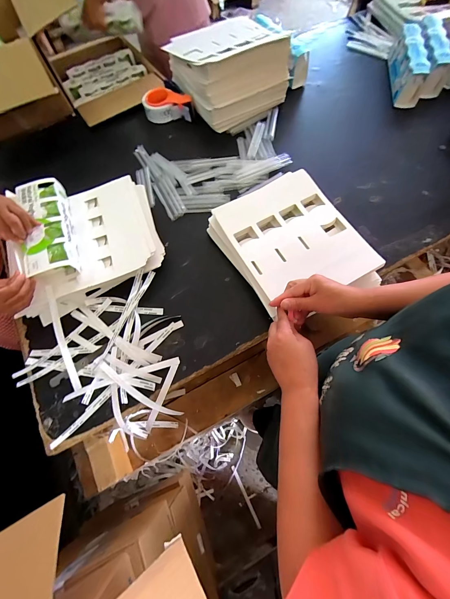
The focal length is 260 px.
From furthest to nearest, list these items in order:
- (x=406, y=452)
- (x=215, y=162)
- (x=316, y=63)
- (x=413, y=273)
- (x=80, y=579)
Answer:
(x=316, y=63) → (x=215, y=162) → (x=413, y=273) → (x=80, y=579) → (x=406, y=452)

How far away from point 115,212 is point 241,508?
1293 millimetres

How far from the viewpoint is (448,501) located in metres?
0.143

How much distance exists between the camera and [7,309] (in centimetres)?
52.3

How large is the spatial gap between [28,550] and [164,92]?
3.718ft

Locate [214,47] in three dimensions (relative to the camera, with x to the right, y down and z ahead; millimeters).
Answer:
(-31, -756, 770)

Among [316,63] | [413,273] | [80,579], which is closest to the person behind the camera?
[80,579]

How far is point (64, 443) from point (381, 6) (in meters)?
1.691

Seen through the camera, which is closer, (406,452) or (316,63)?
(406,452)

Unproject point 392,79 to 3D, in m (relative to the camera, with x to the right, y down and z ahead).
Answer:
(0.550, -0.721, 0.843)

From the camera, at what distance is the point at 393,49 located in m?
0.891

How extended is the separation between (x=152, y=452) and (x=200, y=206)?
645 millimetres

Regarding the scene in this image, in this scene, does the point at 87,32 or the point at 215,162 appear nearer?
the point at 215,162

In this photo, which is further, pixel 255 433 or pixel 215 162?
pixel 255 433

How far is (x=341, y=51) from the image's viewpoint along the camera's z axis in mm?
963

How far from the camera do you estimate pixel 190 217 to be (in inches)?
27.92

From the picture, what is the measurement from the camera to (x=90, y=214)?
66.9 centimetres

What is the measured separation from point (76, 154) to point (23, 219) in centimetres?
47.5

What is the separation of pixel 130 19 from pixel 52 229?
91.2 centimetres

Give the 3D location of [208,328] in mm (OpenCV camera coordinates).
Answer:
(-39, 68, 600)

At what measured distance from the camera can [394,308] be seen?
366mm

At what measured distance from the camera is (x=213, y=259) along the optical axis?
2.150 feet

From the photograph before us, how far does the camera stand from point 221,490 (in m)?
1.155
